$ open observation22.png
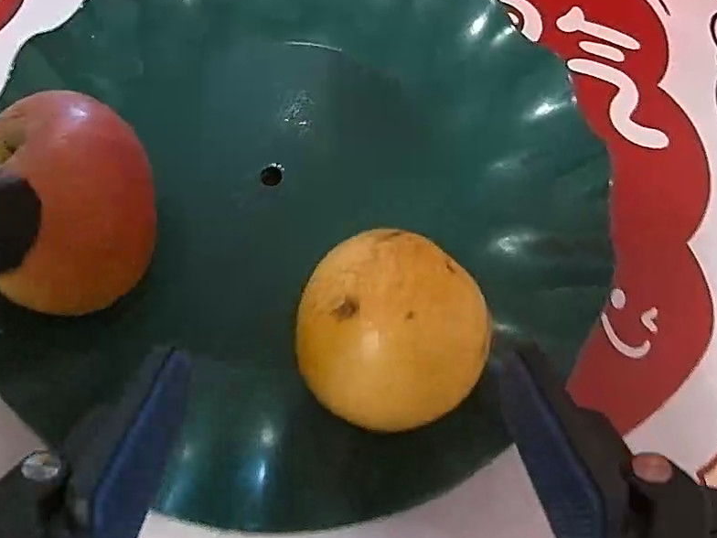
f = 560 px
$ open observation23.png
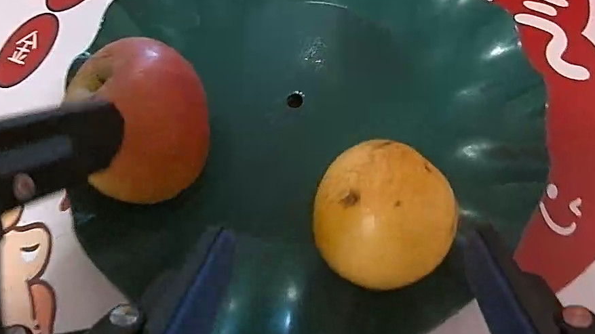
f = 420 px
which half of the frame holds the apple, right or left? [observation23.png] left
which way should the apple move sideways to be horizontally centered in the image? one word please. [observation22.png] right
